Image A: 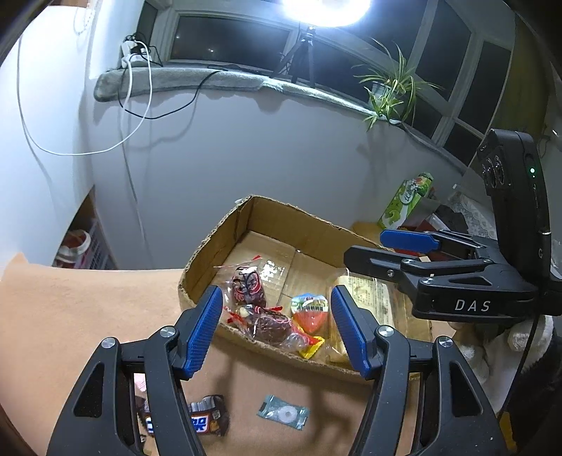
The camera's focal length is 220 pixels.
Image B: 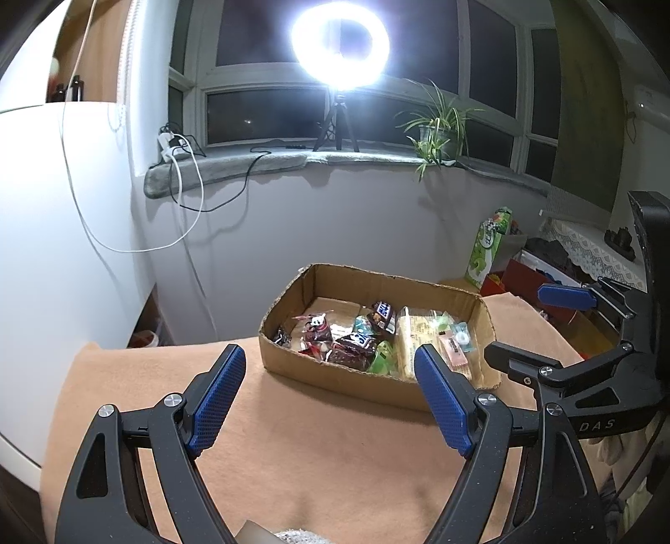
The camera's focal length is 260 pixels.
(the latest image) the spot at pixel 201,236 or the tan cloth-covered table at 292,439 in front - the tan cloth-covered table at 292,439
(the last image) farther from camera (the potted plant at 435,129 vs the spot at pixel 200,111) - the spot at pixel 200,111
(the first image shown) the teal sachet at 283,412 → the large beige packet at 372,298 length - 6.1 inches
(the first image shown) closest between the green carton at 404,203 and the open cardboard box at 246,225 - the open cardboard box
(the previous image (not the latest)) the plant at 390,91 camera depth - 18.0 inches
